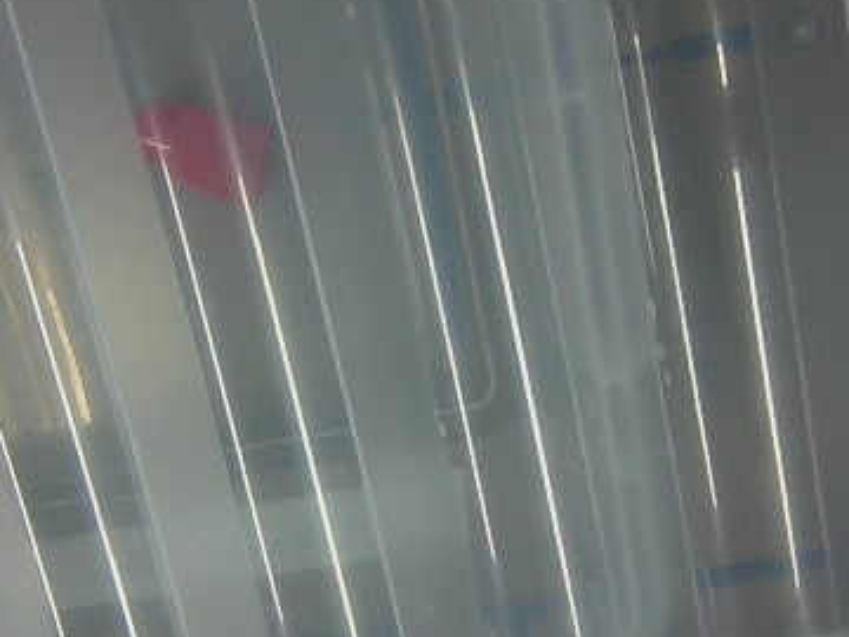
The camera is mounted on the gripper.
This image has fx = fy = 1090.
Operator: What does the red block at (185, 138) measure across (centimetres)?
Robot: 2 centimetres.
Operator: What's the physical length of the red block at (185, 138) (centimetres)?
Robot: 3 centimetres.
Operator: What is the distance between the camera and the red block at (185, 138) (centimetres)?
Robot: 29 centimetres.
